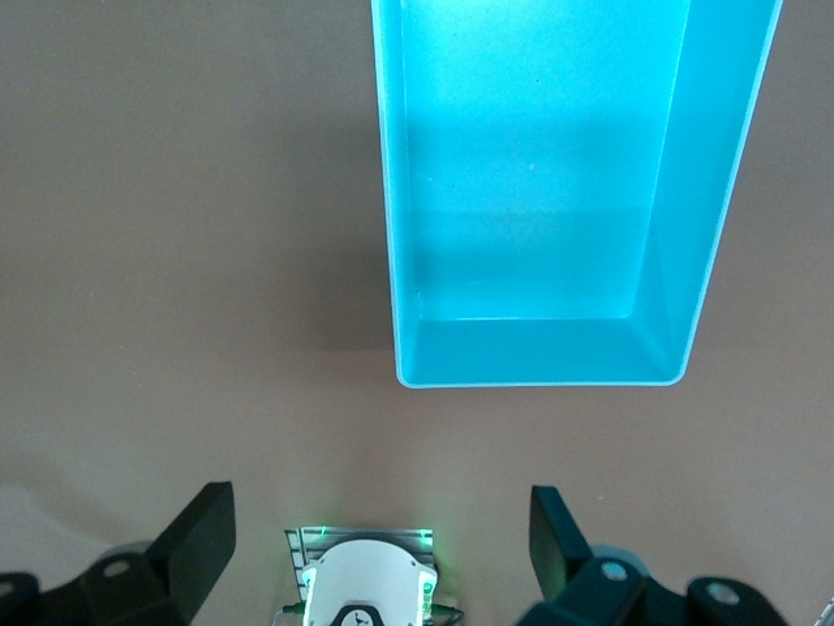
Q1. The blue box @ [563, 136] - right of the hand or not? Reply YES or NO.
A1. YES

Q2. Is moving up or moving down in the wrist cam view what aims the gripper at the blue box?
A2. up

